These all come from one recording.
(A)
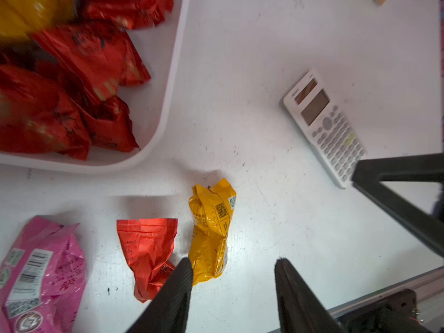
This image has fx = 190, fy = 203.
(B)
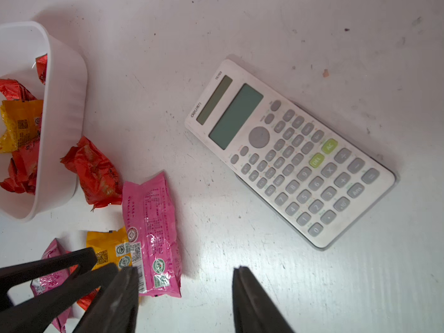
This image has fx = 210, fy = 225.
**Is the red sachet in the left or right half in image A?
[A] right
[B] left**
[B] left

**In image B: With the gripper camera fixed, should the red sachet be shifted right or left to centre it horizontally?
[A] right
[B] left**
[A] right

